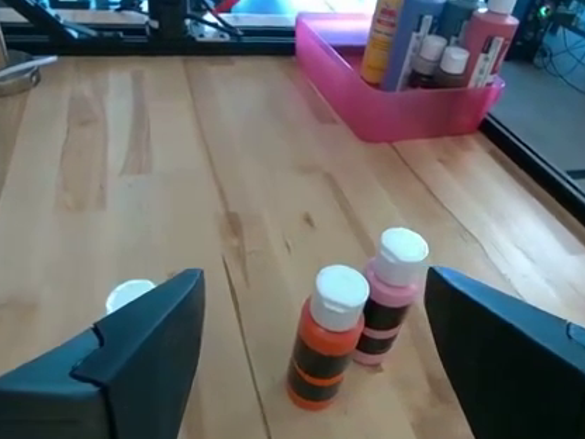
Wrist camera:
[request] Which is at a greater distance from the camera, the spot at column 99, row 61 or the spot at column 194, row 127?
[reply] spot at column 99, row 61
[request] The spot at column 495, row 14 or the spot at column 173, row 193: which one is nearer the camera?
[reply] spot at column 173, row 193
[request] ok so the spot at column 553, row 7 and the spot at column 364, row 27, which one is further away from the camera in this shot
[reply] spot at column 553, row 7
[request] In this image, is the spot at column 13, row 93 over 90 centimeters away from the camera? (Y/N)
[reply] N.
[request] What's the 3D distance the spot at column 194, row 127 to the spot at column 173, row 193? (Unit: centimeters) Just the number.
[reply] 12
[request] What's the as-the-crow-flies distance from the spot at column 13, row 93 to the spot at column 364, row 27? (Unit: centimeters) Just the number.
[reply] 49
